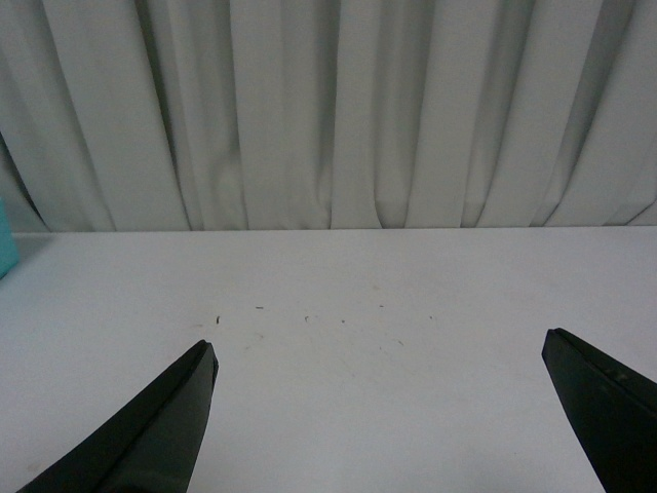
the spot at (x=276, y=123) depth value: 55.8 centimeters
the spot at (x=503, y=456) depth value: 35.4 centimeters
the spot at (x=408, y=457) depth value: 35.4 centimeters
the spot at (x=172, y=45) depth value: 50.7 centimeters
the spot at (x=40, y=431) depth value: 37.8 centimeters
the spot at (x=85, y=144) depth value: 58.2 centimeters
